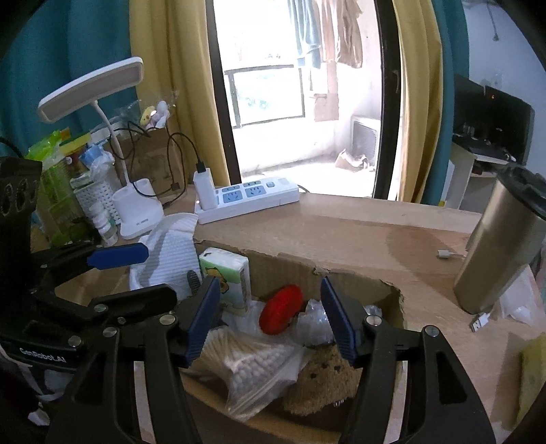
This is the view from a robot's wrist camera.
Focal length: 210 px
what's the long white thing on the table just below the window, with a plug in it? It's a white power strip.
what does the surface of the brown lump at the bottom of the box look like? rough and speckled
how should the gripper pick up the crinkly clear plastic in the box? gently, pinching a loose fold
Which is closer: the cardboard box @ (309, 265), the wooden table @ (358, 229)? The cardboard box
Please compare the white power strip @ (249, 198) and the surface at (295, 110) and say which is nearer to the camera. The white power strip @ (249, 198)
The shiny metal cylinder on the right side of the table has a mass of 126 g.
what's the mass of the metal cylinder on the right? The metal cylinder has a mass of 126 g.
